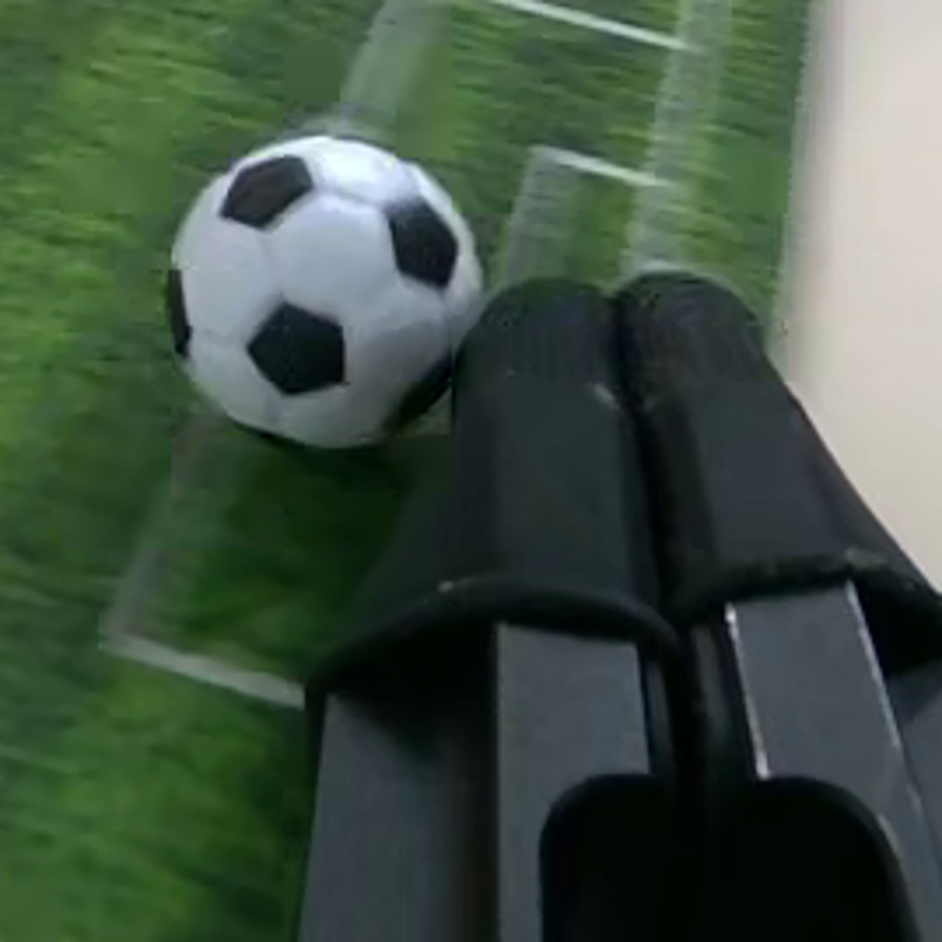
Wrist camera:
Width-wise, the soccer ball near (323, 285) comes in at 22 millimetres.
